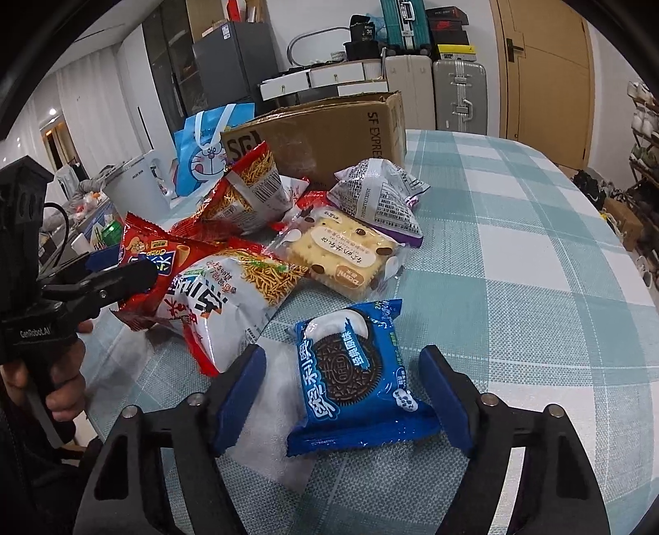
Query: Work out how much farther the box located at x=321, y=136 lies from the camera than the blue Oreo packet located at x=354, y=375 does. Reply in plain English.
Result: The box located at x=321, y=136 is farther by 14.2 cm.
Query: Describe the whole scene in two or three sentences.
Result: Several packaged snacks, including a blue Oreo packet and some red and white bags, lie on a checked tablecloth in front of a cardboard box. Black gripper jaws with blue pads reach in from the bottom, and a hand holds a black device at the left. Behind the table are suitcases, a wooden door, a blue bag and shelves of shoes.
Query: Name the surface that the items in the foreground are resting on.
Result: A table with a checked cloth
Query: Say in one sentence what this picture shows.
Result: A gripper is positioned in front of an assortment of wrapped snacks and a cardboard box on a cloth-covered table in a cluttered room.
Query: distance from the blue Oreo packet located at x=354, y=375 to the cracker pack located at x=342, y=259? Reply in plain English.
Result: Best guess: 9.9 cm.
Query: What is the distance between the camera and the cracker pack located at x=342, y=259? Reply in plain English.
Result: Approximately 19.1 cm.
